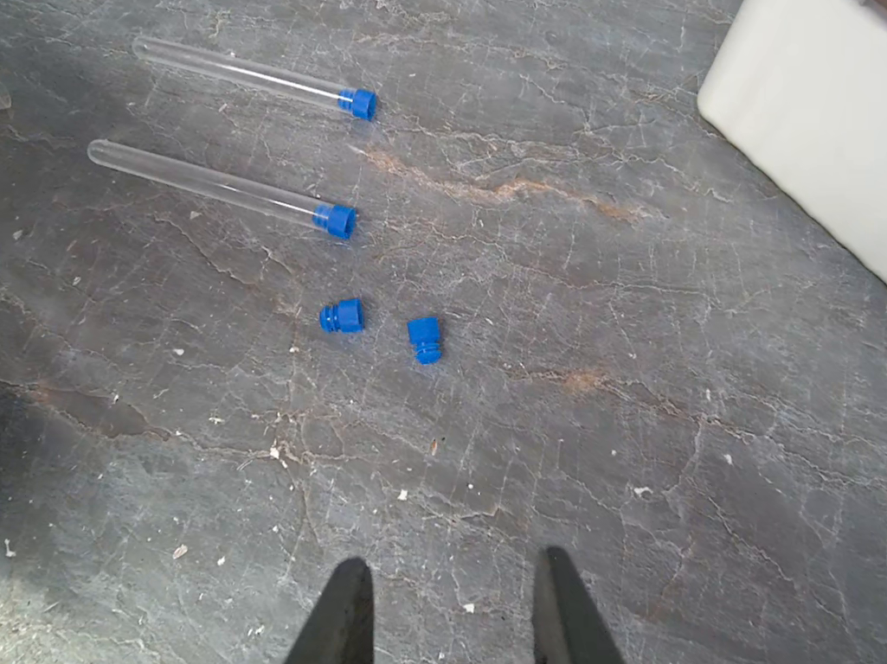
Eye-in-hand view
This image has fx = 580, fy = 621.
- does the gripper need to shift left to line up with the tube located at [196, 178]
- Yes
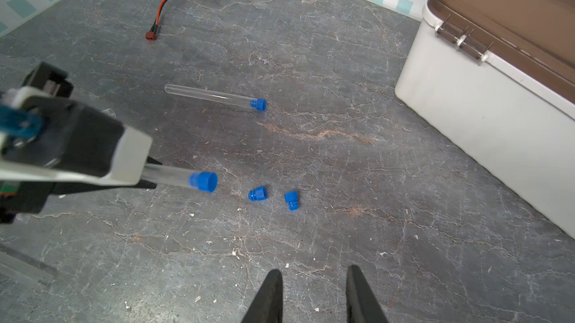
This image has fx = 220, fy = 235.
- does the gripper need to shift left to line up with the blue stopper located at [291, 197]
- Yes
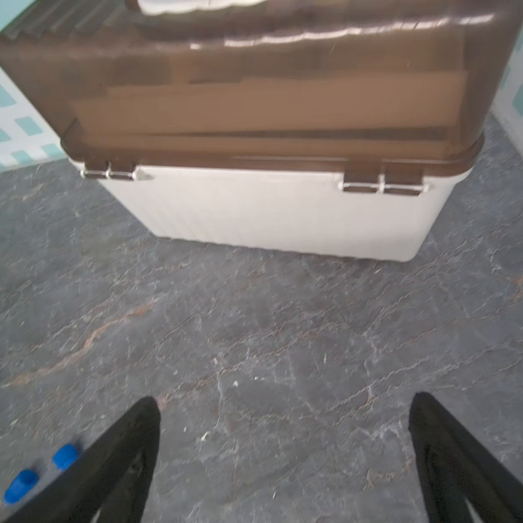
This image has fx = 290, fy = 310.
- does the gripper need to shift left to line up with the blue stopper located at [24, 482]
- Yes
